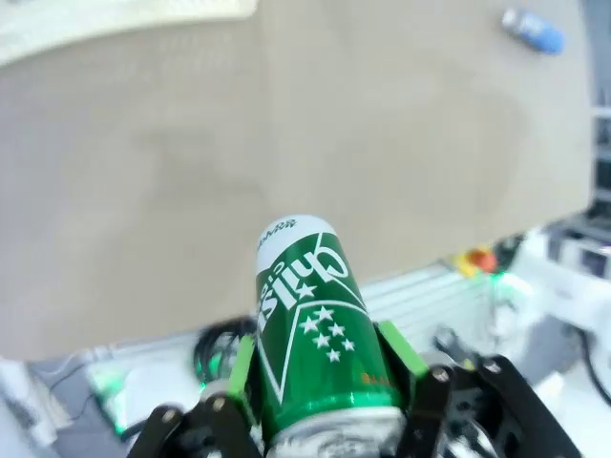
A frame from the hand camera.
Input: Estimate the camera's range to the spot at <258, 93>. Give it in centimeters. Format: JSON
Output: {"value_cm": 34.8}
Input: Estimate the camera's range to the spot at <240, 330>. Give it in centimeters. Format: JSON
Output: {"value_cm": 49.3}
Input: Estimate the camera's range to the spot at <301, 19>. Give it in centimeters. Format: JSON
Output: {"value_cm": 34.2}
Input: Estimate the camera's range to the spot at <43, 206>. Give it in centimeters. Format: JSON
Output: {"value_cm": 28.2}
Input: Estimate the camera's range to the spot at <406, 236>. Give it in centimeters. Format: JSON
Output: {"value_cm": 48.4}
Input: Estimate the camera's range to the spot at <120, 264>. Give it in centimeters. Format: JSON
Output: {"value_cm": 33.2}
